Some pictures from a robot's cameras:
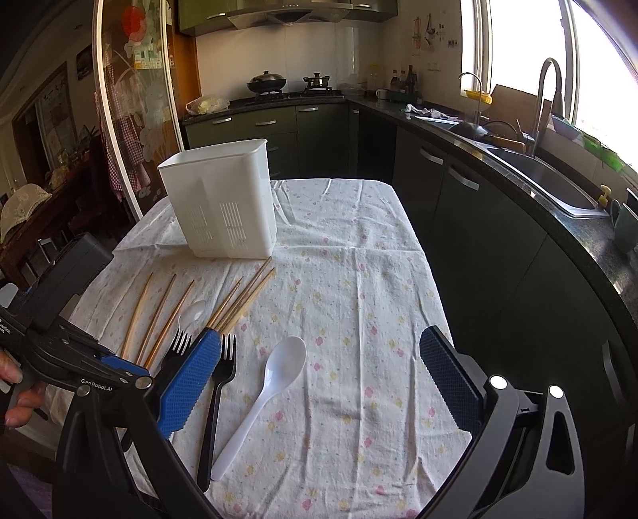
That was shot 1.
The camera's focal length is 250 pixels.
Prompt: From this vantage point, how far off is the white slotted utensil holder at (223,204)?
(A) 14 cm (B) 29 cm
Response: (B)

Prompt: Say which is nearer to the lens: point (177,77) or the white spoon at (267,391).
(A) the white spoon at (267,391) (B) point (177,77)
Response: (A)

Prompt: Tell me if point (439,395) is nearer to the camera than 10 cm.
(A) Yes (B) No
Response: (B)

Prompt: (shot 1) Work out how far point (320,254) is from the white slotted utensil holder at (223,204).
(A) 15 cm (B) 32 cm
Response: (A)

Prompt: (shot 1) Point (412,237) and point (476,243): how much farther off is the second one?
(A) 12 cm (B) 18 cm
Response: (B)

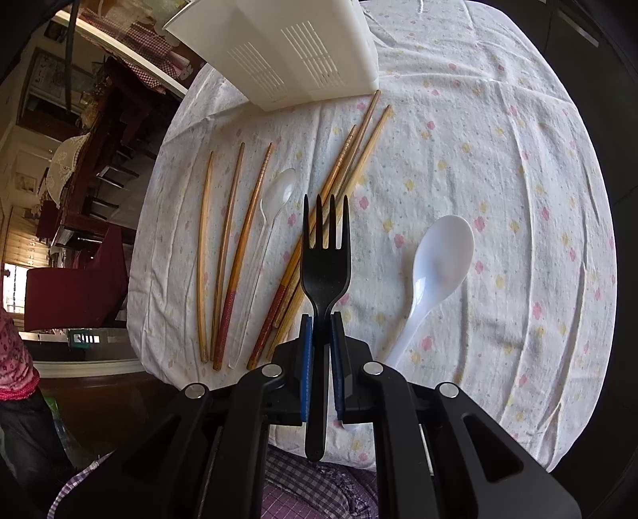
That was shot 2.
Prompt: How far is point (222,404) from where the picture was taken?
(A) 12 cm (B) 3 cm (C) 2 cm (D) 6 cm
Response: (D)

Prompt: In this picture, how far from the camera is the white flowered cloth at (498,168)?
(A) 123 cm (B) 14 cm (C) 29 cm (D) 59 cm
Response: (B)

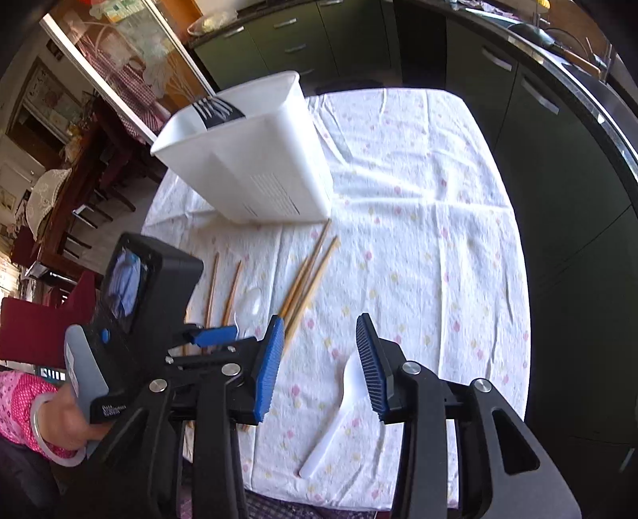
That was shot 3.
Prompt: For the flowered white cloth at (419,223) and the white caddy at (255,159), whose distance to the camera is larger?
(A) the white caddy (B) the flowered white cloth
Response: (B)

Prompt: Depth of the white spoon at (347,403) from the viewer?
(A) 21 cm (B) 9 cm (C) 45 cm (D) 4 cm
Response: (A)

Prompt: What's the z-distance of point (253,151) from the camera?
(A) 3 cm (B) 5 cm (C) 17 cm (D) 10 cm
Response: (C)

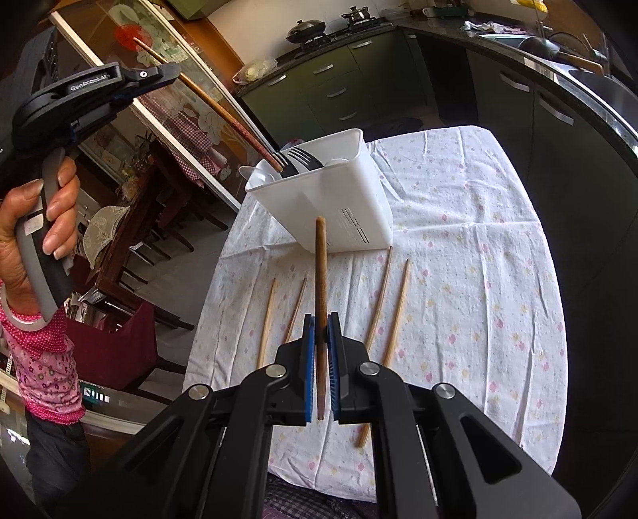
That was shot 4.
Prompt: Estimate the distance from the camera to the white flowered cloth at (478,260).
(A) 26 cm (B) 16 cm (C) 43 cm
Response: (A)

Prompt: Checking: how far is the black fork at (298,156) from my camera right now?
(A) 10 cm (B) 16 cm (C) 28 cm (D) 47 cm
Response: (C)

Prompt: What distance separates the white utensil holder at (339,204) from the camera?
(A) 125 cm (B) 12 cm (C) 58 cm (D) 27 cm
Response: (D)

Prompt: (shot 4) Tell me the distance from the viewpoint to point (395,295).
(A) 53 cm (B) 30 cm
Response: (B)

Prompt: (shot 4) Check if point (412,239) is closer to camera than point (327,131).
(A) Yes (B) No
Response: (A)

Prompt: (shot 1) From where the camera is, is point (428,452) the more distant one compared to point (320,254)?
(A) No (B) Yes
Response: (A)

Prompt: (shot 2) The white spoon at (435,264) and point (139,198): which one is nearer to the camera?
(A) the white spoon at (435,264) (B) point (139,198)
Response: (A)

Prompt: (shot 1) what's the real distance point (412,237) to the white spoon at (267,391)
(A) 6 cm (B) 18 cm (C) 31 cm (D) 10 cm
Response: (C)

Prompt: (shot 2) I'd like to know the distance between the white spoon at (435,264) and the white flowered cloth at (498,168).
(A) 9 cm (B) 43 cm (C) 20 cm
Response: (A)

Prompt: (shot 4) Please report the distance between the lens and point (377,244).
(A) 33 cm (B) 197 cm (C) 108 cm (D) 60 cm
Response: (A)

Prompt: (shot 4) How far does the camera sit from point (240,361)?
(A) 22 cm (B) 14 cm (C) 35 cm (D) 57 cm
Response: (C)

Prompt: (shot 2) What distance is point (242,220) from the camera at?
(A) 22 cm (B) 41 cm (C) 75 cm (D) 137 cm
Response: (A)

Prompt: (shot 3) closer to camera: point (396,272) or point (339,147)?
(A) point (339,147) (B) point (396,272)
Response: (B)

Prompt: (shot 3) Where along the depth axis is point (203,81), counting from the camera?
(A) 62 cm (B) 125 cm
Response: (B)

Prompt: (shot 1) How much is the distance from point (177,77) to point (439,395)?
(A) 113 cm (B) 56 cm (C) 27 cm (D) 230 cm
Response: (D)

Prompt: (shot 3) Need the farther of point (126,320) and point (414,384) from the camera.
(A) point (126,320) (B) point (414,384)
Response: (A)

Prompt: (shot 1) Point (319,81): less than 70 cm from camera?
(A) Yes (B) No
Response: (B)

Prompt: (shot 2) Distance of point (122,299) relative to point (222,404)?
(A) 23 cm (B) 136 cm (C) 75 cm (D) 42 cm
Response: (B)

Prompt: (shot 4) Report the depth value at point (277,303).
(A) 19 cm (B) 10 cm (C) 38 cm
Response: (C)

